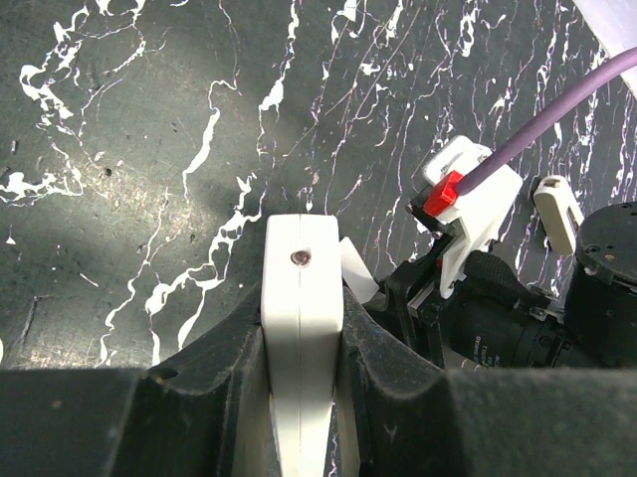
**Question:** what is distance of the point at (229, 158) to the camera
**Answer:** Estimated at 0.29 meters.

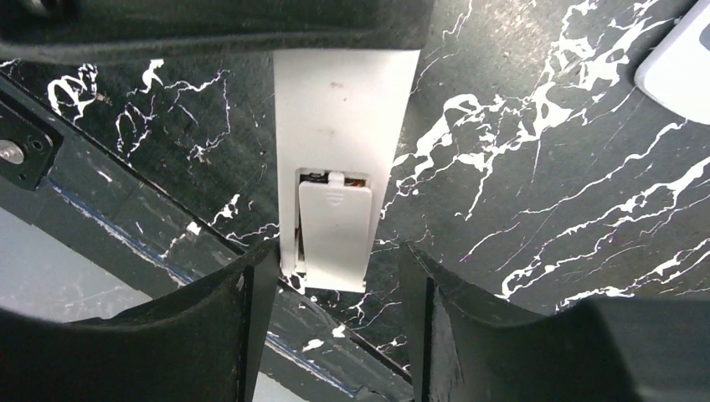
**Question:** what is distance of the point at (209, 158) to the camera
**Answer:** Estimated at 0.27 meters.

